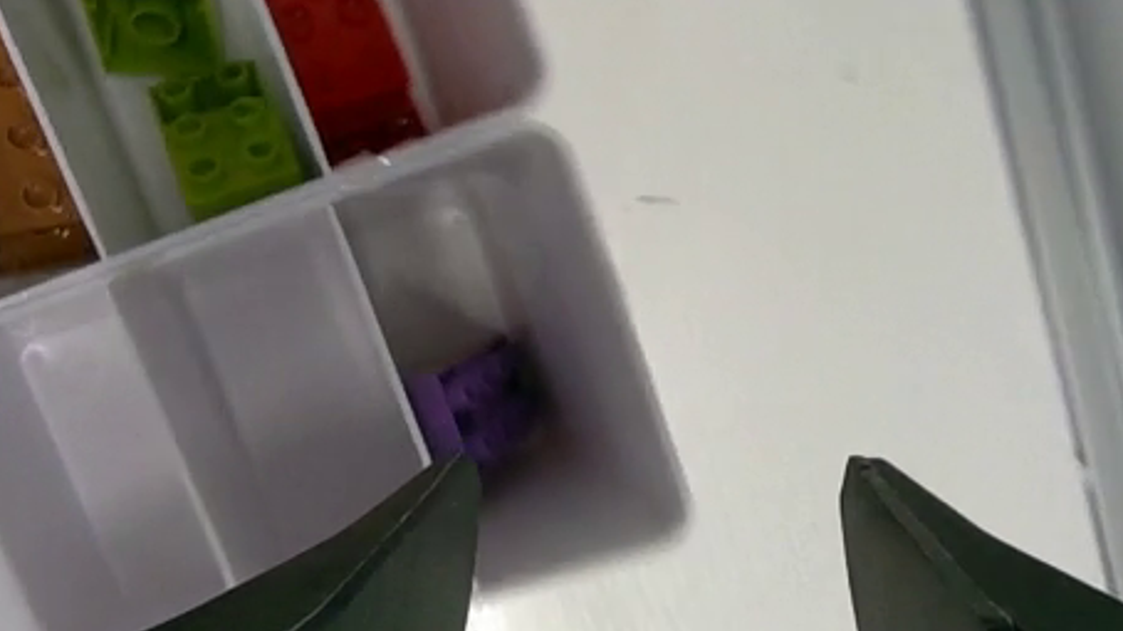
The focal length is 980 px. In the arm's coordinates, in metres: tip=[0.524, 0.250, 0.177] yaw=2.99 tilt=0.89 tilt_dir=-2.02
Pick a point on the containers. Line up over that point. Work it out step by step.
Containers: pixel (614, 436)
Going straight down, the gripper lands at: (492, 402)
Error right in the picture ~ 0.023 m
Error up in the picture ~ -0.006 m
Picture right, in the arm's axes = (cos(yaw), sin(yaw)) = (cos(2.99), sin(2.99)) = (-0.989, 0.151)
Picture up, in the arm's axes = (-sin(yaw), cos(yaw)) = (-0.151, -0.989)
Move = error right * picture right + error up * picture up = 0.023 * (-0.989, 0.151) + (-0.006) * (-0.151, -0.989) = (-0.022, 0.009) m
Target = tip + move = (0.524, 0.250) + (-0.022, 0.009) = (0.502, 0.259) m
Distance to move = sqrt((-0.022)**2 + 0.009**2) = 0.024 m
Lined up before the move (within 0.02 m)? 0.024 >= 0.02, so no
